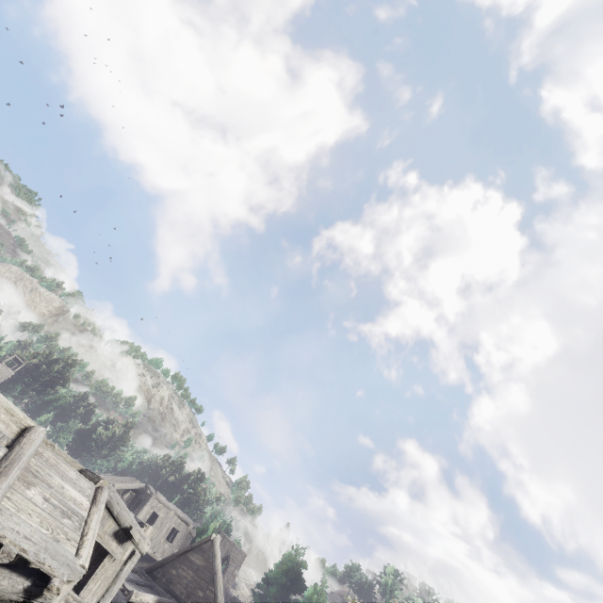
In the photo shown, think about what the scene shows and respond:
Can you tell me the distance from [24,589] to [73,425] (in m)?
78.7

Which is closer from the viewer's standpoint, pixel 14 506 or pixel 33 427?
pixel 14 506

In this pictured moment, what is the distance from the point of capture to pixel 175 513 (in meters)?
25.5

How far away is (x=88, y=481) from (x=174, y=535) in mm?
22639

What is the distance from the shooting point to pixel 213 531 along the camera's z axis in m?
30.2

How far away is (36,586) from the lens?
586 cm

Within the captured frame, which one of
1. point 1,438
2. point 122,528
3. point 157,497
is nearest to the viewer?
point 1,438

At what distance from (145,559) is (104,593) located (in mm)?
22539

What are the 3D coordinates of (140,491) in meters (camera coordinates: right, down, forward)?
(-13.86, 16.38, 26.02)

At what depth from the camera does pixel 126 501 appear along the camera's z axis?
101 feet

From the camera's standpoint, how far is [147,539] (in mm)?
9344

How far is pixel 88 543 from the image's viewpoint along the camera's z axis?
6.97m

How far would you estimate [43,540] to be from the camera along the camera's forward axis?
6.17m

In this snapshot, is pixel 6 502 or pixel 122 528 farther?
pixel 122 528

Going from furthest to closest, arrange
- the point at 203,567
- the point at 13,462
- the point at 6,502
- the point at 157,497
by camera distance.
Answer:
the point at 157,497, the point at 203,567, the point at 13,462, the point at 6,502

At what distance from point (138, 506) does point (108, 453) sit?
4254cm

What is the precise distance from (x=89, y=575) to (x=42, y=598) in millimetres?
3111

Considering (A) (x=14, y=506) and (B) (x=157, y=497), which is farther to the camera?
(B) (x=157, y=497)

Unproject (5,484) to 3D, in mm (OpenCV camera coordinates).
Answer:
(-5824, 3602, 5926)

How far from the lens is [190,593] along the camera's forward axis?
15.2 metres

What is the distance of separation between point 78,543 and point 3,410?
380 centimetres

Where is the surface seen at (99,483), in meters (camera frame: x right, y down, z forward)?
(-5.91, 5.33, 8.82)

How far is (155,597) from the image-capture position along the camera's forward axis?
14367mm
